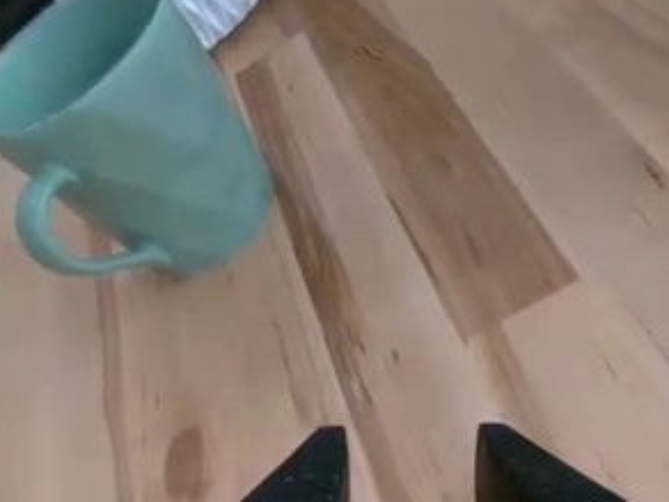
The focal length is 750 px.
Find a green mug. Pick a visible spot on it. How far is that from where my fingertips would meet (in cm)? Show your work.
Where the fingertips would meet: pixel (419, 459), depth ≈ 10.9 cm
Green mug: pixel (106, 111), depth ≈ 25.4 cm
Forward = object depth - fingertip depth = 25.4 - 10.9 = 14.5 cm
Right of the fingertips ≈ -9.2 cm
Down from the fingertips ≈ -9.4 cm
Distance = √(forward² + right² + down²) = √(14.5² + (-9.2)² + (-9.4)²) = 19.6 cm
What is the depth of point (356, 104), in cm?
34.6
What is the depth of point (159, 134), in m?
0.270
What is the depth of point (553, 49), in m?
0.309
